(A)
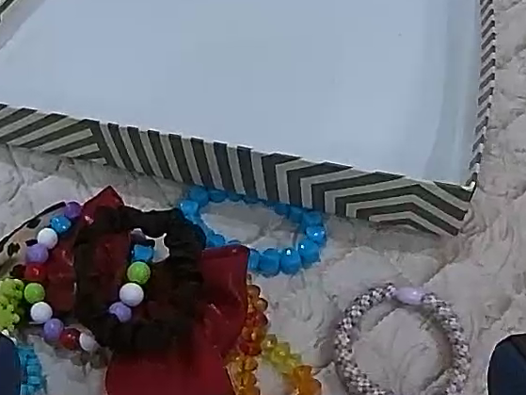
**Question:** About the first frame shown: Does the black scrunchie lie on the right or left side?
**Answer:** left

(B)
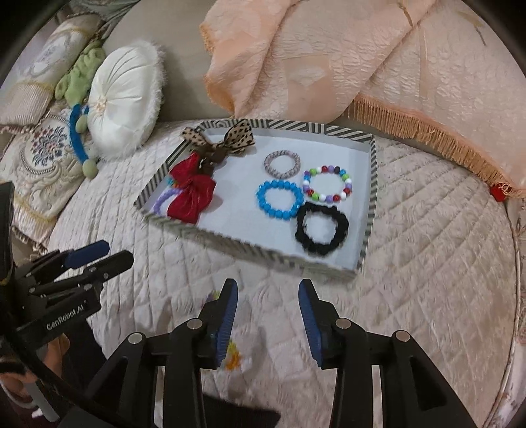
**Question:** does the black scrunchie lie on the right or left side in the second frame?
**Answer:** right

